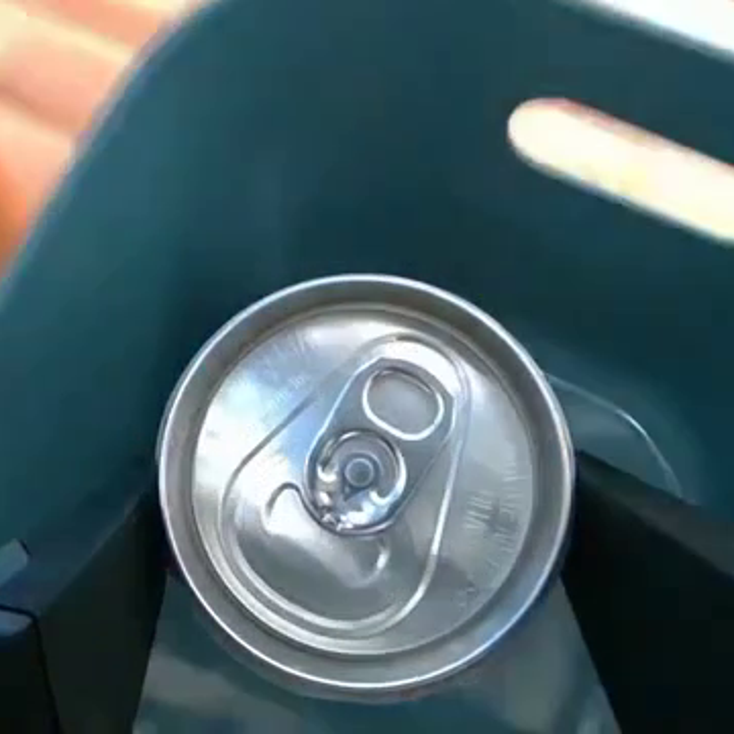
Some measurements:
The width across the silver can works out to 57 millimetres.
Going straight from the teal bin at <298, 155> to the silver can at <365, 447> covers 85 millimetres.
